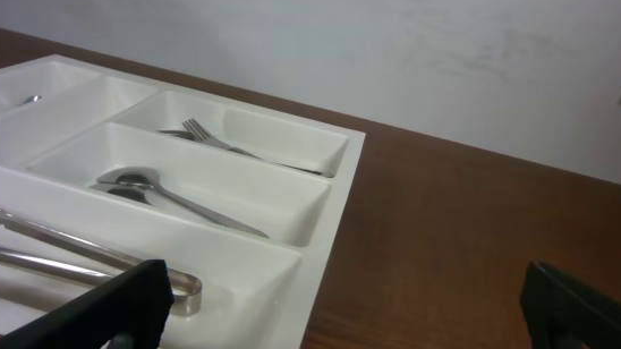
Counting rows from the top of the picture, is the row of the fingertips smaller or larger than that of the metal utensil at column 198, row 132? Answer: larger
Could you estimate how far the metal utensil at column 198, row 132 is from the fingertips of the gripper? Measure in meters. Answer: 0.421 m
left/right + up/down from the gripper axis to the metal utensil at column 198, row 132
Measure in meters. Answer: 0.186 m to the left / 0.111 m down
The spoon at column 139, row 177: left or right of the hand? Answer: left
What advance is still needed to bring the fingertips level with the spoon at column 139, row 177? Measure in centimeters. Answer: 24.7 cm
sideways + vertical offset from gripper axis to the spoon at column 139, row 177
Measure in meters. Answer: 0.205 m to the left / 0.112 m down
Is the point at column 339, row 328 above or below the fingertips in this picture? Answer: below
